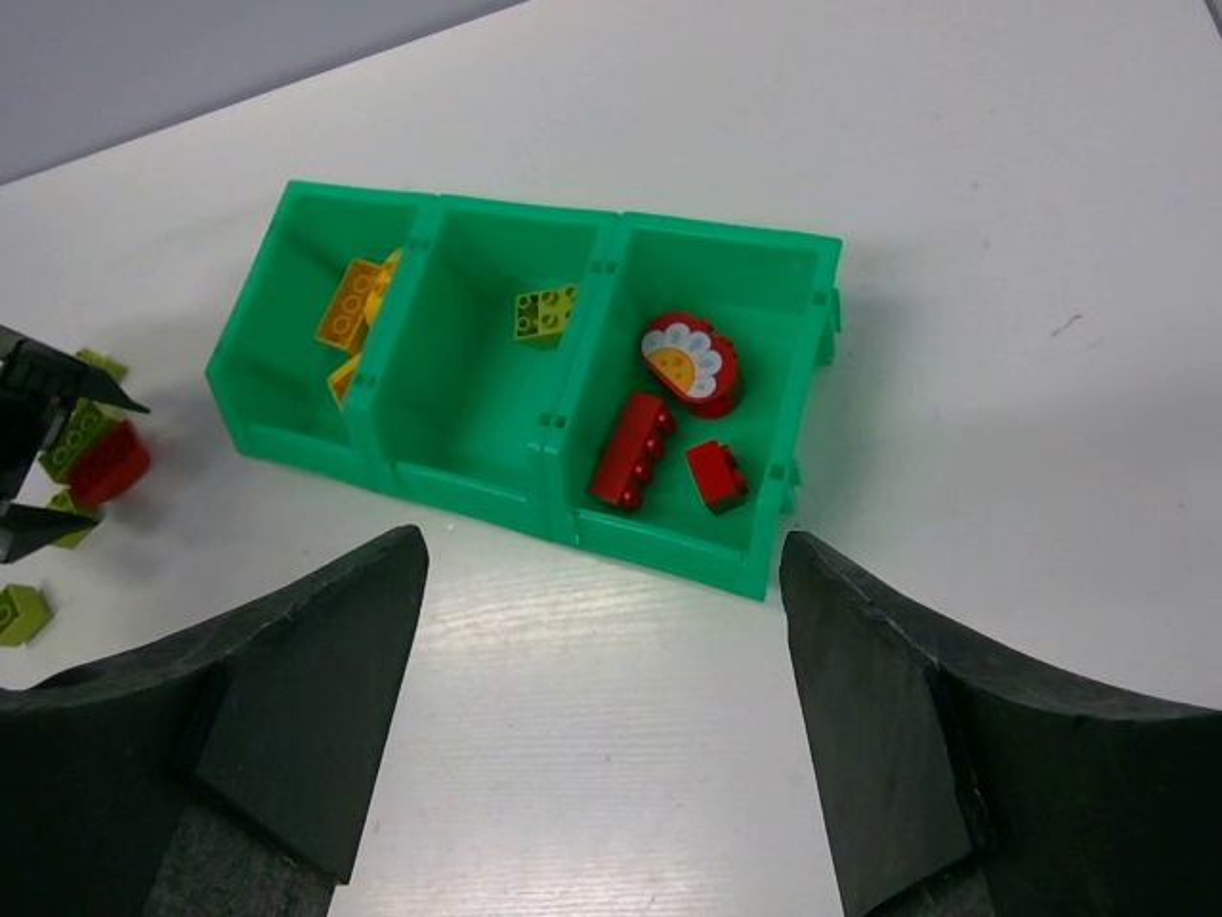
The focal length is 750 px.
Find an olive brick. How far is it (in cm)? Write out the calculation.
Position in the image: (545, 316)
Edge pixels: (546, 289), (546, 344)
Size in the image = 344 - 289 = 55 px
Physical size ~ 3.6 cm
Distance = focal length * physical size / size in the image = 750 * 3.6 / 55 = 49.1 cm
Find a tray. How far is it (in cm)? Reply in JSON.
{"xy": [535, 501], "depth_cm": 40.1}
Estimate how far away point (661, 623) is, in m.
0.42
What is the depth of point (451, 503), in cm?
43.7
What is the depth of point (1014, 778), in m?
0.06
